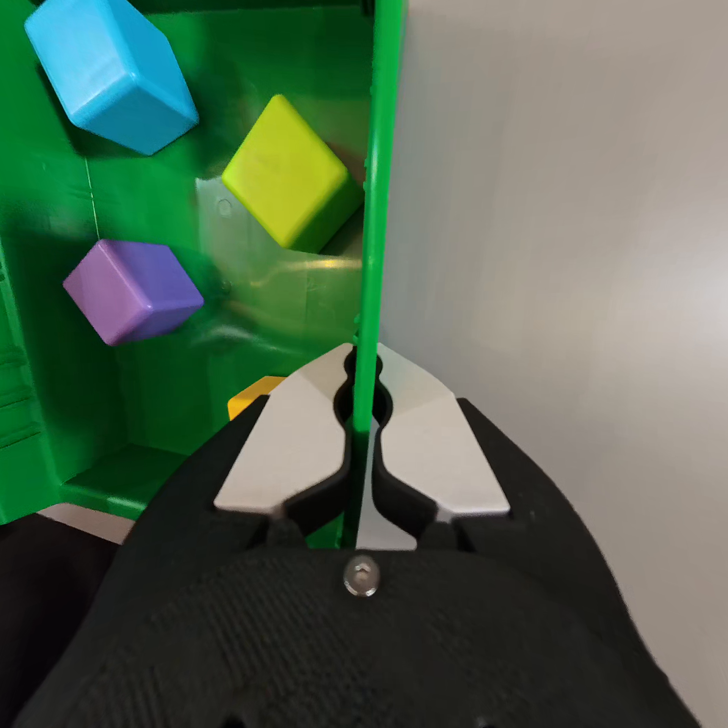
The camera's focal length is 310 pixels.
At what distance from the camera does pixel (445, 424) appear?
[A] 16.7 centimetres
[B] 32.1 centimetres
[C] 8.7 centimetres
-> C
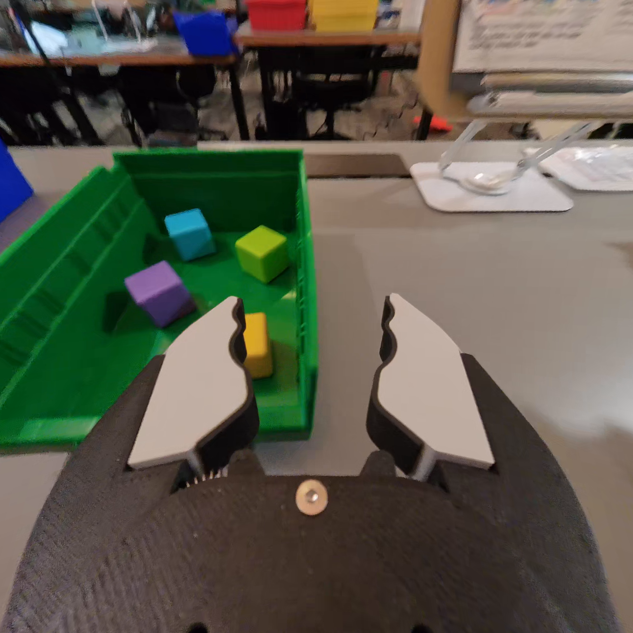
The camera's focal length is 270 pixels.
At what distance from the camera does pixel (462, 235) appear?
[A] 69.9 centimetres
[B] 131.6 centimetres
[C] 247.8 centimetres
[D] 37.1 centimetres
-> D
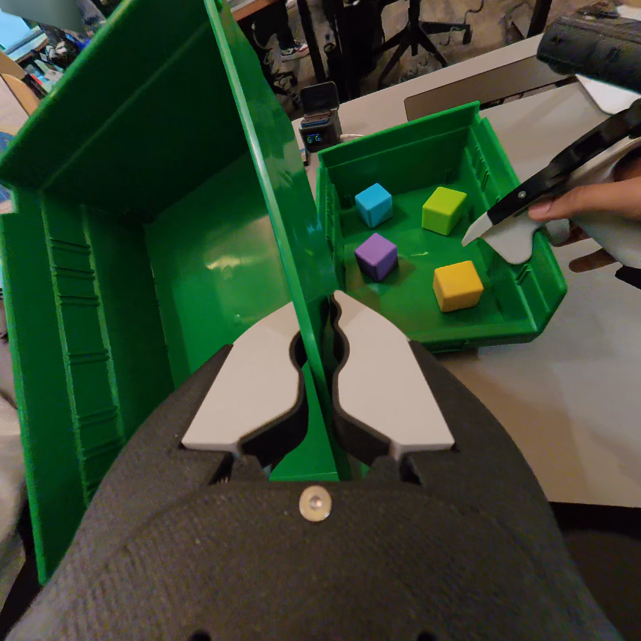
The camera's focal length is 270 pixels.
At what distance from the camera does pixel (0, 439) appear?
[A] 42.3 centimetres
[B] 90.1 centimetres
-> A
